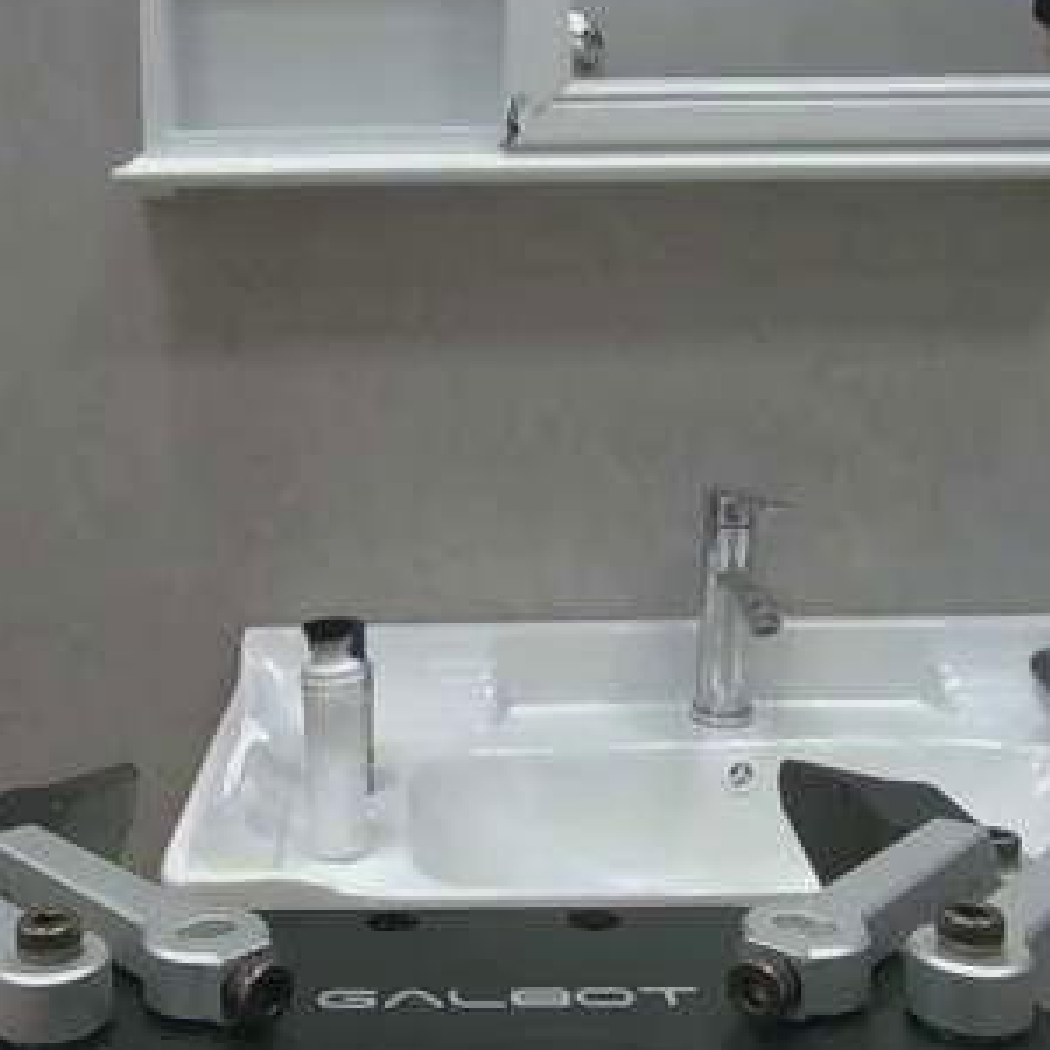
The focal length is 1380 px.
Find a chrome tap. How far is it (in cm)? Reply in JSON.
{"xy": [740, 610], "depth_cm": 101.0}
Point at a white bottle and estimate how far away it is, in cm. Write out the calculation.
Pixel: (334, 680)
Endpoints: (337, 621), (337, 859)
Size in the image = 859 - 621 = 238 px
True size: about 14.8 cm
Depth = focal length * true size / size in the image = 1380 * 14.8 / 238 = 85.8 cm
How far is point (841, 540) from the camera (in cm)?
114.8
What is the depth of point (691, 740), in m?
1.058
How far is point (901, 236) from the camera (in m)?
1.117
